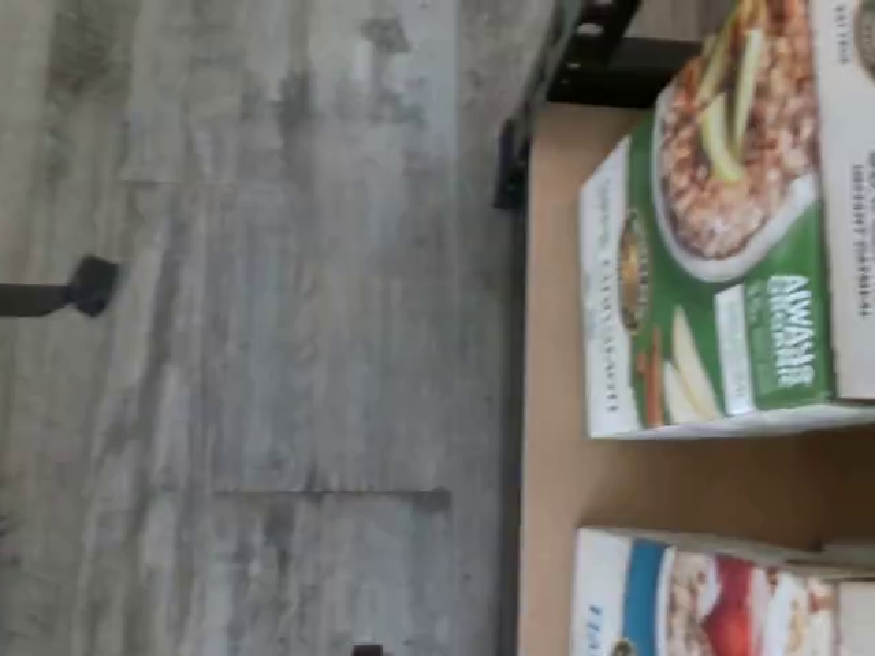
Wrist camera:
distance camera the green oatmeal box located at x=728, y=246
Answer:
24.7 cm.
